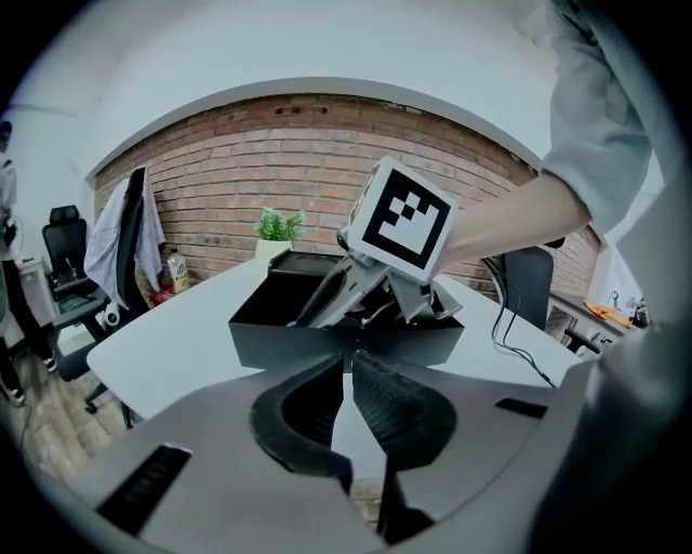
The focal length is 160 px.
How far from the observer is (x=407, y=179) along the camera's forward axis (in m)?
0.091

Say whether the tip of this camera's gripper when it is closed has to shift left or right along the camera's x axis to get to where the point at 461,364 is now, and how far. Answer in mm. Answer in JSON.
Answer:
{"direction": "right", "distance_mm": 153}

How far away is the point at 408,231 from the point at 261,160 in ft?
2.481

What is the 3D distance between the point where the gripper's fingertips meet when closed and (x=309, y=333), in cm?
4.9

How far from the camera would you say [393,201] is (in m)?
0.094

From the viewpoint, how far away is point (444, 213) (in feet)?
0.322

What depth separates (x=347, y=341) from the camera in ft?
0.474

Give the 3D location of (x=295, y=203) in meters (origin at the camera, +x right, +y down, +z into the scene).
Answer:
(-0.198, -0.285, 0.617)

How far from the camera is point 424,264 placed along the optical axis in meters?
0.105

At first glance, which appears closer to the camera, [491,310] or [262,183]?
[491,310]

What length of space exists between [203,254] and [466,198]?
1.293m

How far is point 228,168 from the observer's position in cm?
56.2

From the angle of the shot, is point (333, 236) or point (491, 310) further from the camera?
point (333, 236)

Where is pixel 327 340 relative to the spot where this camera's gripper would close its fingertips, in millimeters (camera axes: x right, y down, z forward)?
(-24, 8, 33)

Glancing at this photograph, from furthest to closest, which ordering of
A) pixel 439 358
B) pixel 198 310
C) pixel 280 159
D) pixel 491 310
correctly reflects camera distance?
pixel 280 159, pixel 491 310, pixel 198 310, pixel 439 358

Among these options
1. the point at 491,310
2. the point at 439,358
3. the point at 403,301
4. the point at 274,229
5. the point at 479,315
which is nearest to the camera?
the point at 403,301

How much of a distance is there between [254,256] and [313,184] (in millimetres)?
404

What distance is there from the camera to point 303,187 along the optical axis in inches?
23.59

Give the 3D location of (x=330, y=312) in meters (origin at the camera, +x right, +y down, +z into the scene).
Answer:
(-0.013, 0.035, 0.148)

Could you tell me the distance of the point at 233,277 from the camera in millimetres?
369

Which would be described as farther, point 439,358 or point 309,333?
point 439,358

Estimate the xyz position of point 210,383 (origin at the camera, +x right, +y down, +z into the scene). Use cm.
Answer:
(-13.1, 10.7, 11.4)

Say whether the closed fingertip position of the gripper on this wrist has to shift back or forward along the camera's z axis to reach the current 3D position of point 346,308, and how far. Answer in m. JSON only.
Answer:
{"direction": "forward", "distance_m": 0.024}

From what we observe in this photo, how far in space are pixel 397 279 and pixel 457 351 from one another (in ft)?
0.655

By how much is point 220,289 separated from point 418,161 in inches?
31.85

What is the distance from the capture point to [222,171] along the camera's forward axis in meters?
0.564

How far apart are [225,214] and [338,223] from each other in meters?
0.524
